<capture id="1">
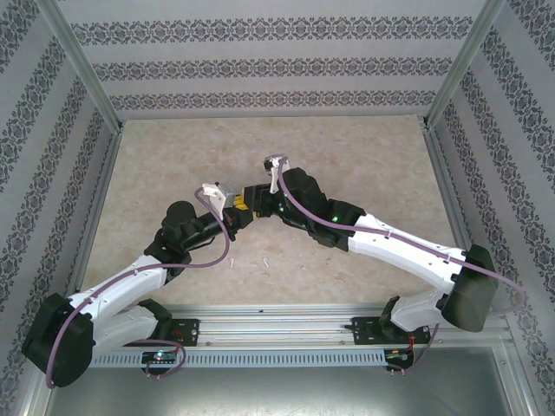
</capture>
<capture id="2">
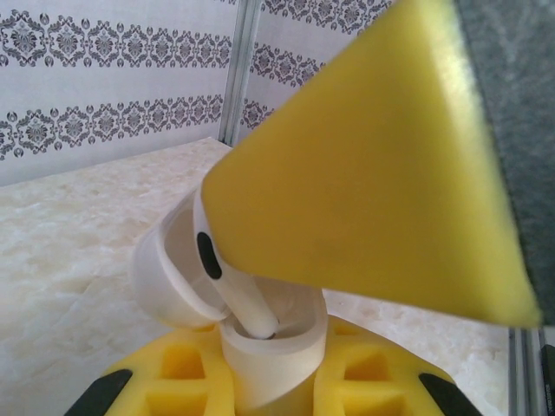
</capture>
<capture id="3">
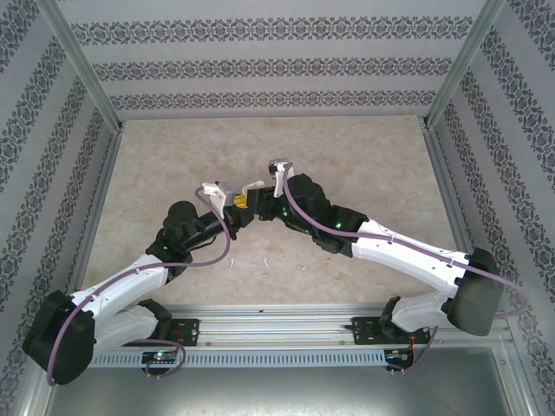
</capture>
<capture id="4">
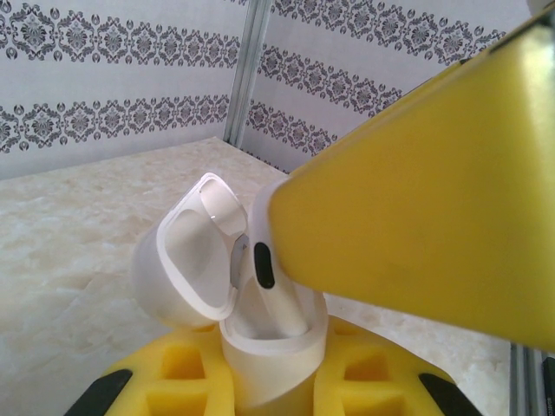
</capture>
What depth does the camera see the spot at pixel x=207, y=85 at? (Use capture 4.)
around 77.5 centimeters

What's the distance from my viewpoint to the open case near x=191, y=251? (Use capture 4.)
around 7.0 centimeters

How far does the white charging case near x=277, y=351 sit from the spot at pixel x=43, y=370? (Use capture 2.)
around 33.4 centimeters

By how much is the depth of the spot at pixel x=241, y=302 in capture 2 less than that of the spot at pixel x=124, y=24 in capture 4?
49.8 centimeters

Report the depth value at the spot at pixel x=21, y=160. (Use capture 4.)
around 52.5 centimeters

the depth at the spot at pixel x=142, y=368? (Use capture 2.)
around 6.2 centimeters

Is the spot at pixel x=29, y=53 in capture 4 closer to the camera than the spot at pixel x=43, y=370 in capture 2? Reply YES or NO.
NO

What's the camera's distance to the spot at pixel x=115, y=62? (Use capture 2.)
around 58.6 centimeters

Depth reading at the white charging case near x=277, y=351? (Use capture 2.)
around 5.9 centimeters

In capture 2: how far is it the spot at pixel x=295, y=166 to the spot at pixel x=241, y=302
around 3.0 centimeters

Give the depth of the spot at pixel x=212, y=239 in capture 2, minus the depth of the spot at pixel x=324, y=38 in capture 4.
-66.0 centimeters

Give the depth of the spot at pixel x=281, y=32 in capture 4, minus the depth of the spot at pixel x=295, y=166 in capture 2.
72.2 centimeters

